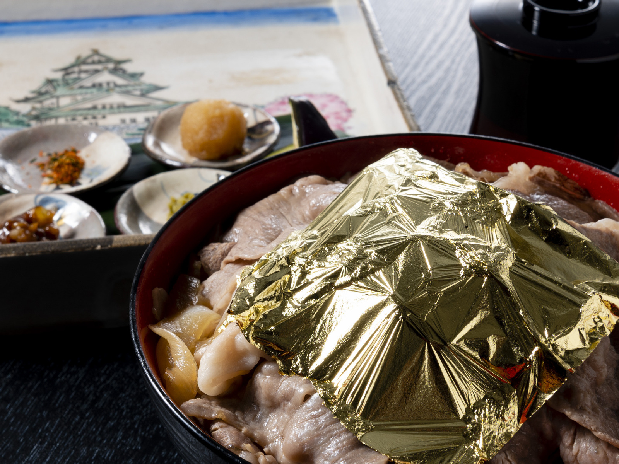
- open gripper how much for the cooked onion slice seen at <176, 366>? Use centimeters.
= 1.3
- open gripper how much for the grated daikon ball? Use centimeters.
= 3.7
- Please, the length of the small white dish seen at <180, 157>? Use centimeters.
= 7.9
